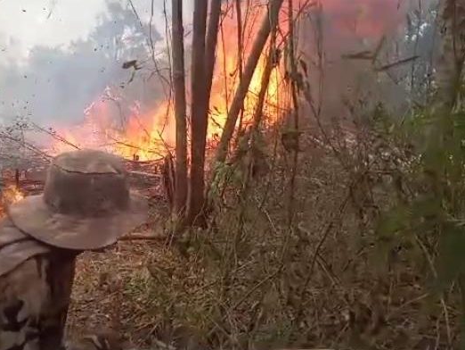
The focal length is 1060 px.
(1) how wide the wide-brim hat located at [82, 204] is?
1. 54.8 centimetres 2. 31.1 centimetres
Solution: 2
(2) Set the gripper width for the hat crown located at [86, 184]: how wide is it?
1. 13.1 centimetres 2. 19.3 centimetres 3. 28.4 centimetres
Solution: 2
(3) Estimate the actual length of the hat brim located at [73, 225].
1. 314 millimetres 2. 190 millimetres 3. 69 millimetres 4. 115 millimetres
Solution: 1
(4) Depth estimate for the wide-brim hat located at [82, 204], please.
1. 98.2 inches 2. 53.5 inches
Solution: 1
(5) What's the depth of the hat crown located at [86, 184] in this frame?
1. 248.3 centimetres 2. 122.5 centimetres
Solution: 1
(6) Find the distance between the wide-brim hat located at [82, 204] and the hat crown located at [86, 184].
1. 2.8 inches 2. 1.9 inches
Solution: 2
